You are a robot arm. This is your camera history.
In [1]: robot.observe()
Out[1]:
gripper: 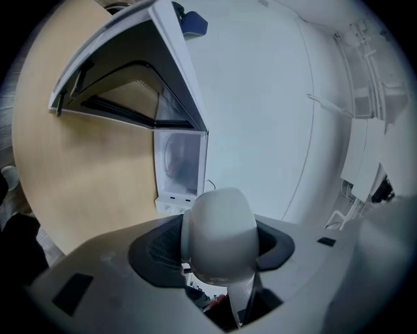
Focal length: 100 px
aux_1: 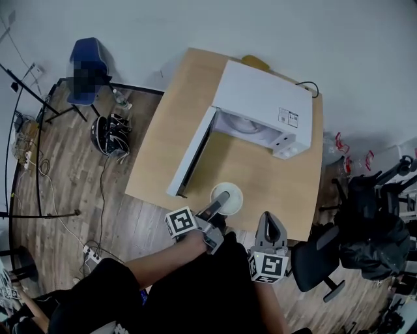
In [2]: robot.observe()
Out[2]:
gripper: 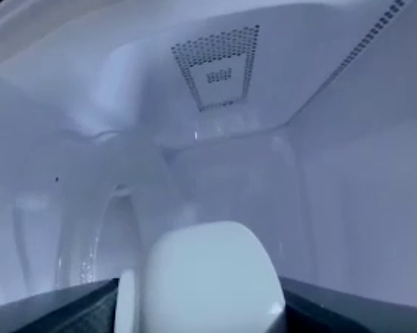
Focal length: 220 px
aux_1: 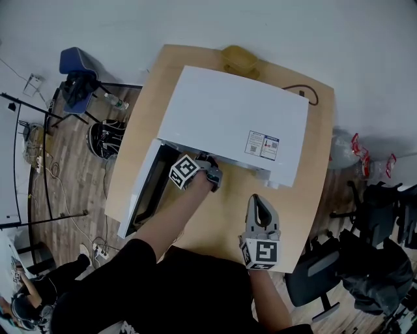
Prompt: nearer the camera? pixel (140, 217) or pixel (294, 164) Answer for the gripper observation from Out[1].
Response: Pixel (140, 217) is the nearer one.

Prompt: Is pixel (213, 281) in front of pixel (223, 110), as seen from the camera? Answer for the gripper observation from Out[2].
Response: yes

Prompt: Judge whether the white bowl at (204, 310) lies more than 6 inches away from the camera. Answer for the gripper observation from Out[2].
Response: no

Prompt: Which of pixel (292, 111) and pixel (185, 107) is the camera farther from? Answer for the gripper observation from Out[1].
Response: The more distant is pixel (292, 111).

